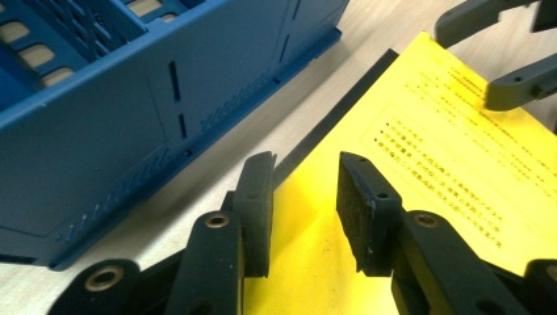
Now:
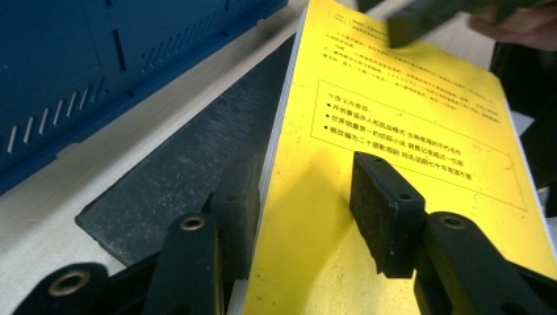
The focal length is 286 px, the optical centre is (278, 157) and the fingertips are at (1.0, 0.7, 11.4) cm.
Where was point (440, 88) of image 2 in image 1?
[516, 157]
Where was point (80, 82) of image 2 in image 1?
[149, 158]
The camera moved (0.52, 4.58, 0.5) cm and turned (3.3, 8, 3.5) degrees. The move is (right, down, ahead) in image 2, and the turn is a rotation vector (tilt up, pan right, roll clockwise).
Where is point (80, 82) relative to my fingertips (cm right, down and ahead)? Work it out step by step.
In image 1: (149, 158)
Lens distortion: small
Corrected for the turn = (149, 158) rotated by (-3.3, -8, -3.5) degrees = (98, 185)
Parallax in y = 185 - 82 = 103 px
Pixels from centre = 185 - 157 = 28 px
Depth = (focal length * move down - pixels from centre * move ahead) / parallax = (286 * 4.58 - 28 * 0.5) / 103 = (1309.88 - 14) / 103 = 1295.88 / 103 = 12.6 cm
Right of the camera = (x - centre x) * depth / focal length = (80 - 278) * 12.6 / 286 = -8.7 cm
Down from the camera = (y - centre y) * depth / focal length = (82 - 157) * 12.6 / 286 = -3.3 cm
From the fingertips = (right, down, depth) - fingertips = (-8.7, -3.3, 12.6) - (1.0, 0.7, 11.4) = (-9.7, -4.0, 1.2) cm
Between the fingers? no
